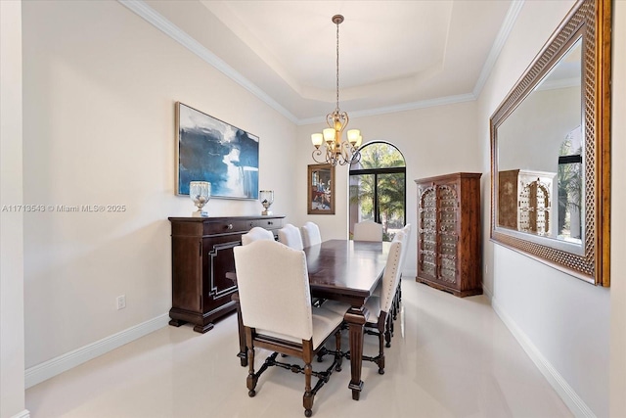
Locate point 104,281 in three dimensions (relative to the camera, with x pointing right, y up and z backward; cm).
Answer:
(-172, -60, -229)

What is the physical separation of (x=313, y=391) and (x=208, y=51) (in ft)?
11.7

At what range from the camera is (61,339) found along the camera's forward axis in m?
2.01

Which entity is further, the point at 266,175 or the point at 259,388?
the point at 266,175

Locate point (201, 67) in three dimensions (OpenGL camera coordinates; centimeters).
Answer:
(-132, 167, -327)

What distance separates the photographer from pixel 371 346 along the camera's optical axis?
2.40 m

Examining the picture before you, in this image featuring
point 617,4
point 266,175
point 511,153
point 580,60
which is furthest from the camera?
point 266,175

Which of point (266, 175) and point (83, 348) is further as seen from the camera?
point (266, 175)

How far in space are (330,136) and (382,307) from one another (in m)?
1.72

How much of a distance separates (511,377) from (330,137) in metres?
2.44

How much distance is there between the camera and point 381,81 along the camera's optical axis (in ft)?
14.6

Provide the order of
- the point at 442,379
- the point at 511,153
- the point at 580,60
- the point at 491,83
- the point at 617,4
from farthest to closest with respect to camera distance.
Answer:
the point at 491,83 → the point at 511,153 → the point at 442,379 → the point at 580,60 → the point at 617,4

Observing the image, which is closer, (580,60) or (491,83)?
(580,60)

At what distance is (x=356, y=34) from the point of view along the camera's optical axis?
10.5 feet

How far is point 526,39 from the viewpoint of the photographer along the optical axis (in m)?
2.34

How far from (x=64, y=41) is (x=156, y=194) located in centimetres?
131

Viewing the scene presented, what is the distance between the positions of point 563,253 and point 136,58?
143 inches

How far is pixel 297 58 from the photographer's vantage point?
3.71 metres

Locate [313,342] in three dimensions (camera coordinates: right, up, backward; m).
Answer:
(0.00, -0.77, -1.61)

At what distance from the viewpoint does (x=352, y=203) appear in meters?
5.46

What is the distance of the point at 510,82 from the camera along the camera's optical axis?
9.04 ft

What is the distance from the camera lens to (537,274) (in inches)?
84.4

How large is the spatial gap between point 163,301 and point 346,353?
1.90 metres
